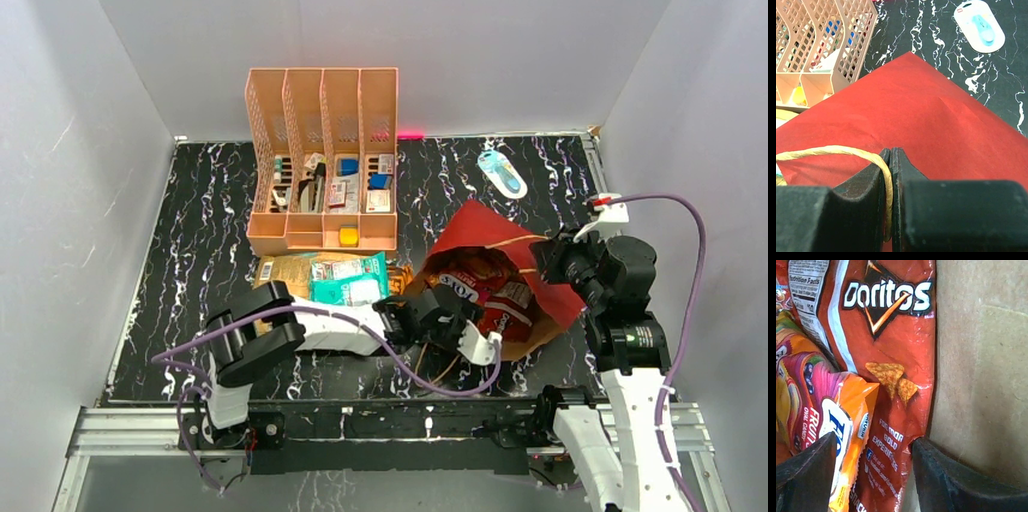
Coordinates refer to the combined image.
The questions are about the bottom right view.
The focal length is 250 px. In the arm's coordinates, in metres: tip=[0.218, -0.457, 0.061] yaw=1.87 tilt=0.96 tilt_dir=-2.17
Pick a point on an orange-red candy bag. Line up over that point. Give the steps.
Orange-red candy bag: at (813, 403)
Going straight down, the gripper lands at: (875, 441)
Offset right in the picture ≈ -0.058 m
Offset up in the picture ≈ 0.019 m
Picture right, in the arm's axes = (cos(yaw), sin(yaw)) = (cos(1.87), sin(1.87)) = (-0.295, 0.956)
Picture up, in the arm's axes = (-sin(yaw), cos(yaw)) = (-0.956, -0.295)
Move = offset right × picture right + offset up × picture up = -0.058 × (-0.295, 0.956) + 0.019 × (-0.956, -0.295) = (-0.001, -0.061) m
Target = tip + move = (0.218, -0.457) + (-0.001, -0.061) = (0.217, -0.518) m
Distance to move = √((-0.001)² + (-0.061)²) = 0.061 m
Lined up before the move (within 0.02 m)? 0.061 ≥ 0.02, so no
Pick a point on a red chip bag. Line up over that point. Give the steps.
Red chip bag: at (894, 353)
Going straight down, the gripper lands at: (875, 441)
Offset right in the picture ≈ 0.016 m
Offset up in the picture ≈ 0.053 m
Picture right, in the arm's axes = (cos(yaw), sin(yaw)) = (cos(1.87), sin(1.87)) = (-0.295, 0.956)
Picture up, in the arm's axes = (-sin(yaw), cos(yaw)) = (-0.956, -0.295)
Move = offset right × picture right + offset up × picture up = 0.016 × (-0.295, 0.956) + 0.053 × (-0.956, -0.295) = (-0.055, 0.000) m
Target = tip + move = (0.218, -0.457) + (-0.055, 0.000) = (0.163, -0.457) m
Distance to move = √((-0.055)² + 0.000²) = 0.055 m
Lined up before the move (within 0.02 m)? 0.055 ≥ 0.02, so no
